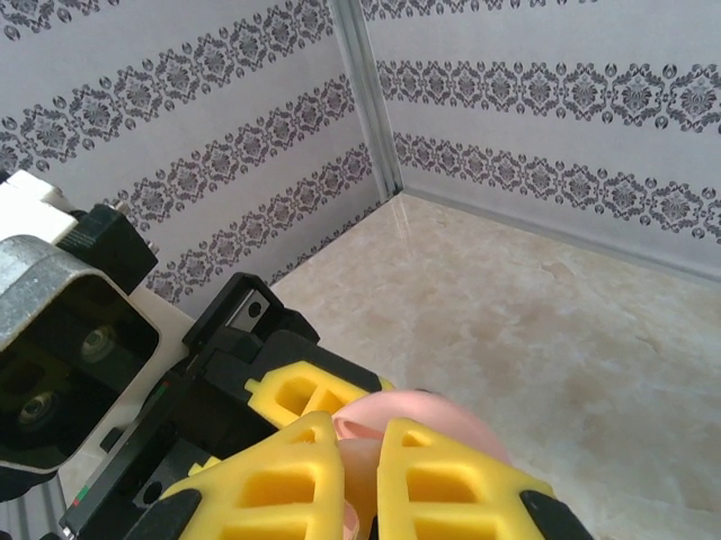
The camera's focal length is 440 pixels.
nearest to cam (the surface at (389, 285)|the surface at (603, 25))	the surface at (603, 25)
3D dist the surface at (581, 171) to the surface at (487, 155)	15.7cm
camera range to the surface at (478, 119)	68.4cm
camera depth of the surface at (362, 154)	87.8cm
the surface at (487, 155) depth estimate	71.2cm
